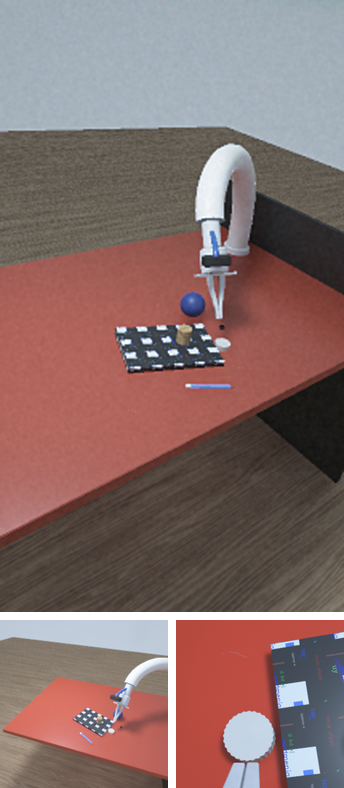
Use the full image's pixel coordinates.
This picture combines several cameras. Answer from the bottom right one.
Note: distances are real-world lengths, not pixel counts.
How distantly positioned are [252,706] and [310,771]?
0.232 ft

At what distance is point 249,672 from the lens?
225mm

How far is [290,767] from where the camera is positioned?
0.18 m

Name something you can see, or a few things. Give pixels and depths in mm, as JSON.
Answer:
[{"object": "cap", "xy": [249, 737], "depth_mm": 191}, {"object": "book", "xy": [343, 757], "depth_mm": 175}]

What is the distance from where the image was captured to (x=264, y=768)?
0.638ft

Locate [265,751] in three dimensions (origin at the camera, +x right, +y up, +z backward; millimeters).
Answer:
(4, -34, -186)

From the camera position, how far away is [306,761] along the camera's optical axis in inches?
7.00

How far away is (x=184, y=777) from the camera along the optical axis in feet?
0.66

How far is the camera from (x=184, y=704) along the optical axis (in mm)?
224

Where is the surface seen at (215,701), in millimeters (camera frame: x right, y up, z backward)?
(-37, 2, -221)

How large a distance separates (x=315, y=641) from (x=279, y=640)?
0.115ft

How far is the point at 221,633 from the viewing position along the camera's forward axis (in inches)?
9.59

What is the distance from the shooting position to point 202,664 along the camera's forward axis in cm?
23.5
